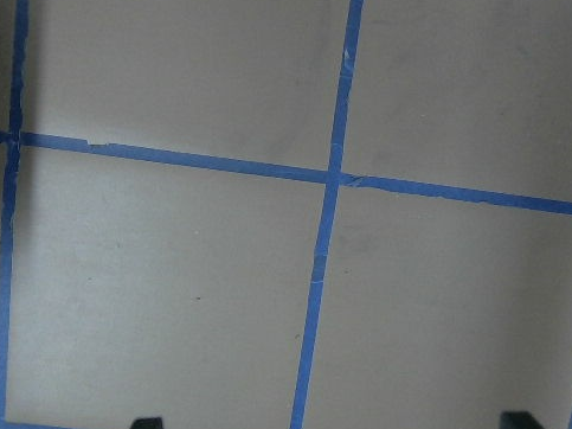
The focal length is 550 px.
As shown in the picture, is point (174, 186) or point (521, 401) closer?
point (174, 186)

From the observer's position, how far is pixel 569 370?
47.9cm

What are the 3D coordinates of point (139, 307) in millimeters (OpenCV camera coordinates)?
(-123, 78, 459)

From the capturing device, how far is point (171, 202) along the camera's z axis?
448 millimetres

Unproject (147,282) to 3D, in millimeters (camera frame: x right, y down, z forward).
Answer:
(-115, 57, 457)

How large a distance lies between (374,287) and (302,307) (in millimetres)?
63

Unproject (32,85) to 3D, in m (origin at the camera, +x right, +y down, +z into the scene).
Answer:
(-0.197, -0.100, 0.431)

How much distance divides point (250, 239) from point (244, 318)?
6.7cm

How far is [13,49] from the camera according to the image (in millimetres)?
426

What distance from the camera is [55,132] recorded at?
0.437m

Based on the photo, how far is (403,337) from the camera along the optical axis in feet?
1.543

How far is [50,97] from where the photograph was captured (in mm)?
433

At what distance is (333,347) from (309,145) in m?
0.173

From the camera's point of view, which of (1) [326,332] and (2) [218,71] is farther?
(1) [326,332]

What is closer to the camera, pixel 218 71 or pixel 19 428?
pixel 218 71

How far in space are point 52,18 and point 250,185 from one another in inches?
7.75

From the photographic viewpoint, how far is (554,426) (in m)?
0.486

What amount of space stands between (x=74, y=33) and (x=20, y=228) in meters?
0.160

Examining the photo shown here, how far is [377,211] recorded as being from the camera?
454 millimetres

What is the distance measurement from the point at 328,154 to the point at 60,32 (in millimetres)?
227

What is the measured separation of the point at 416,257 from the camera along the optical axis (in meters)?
0.461
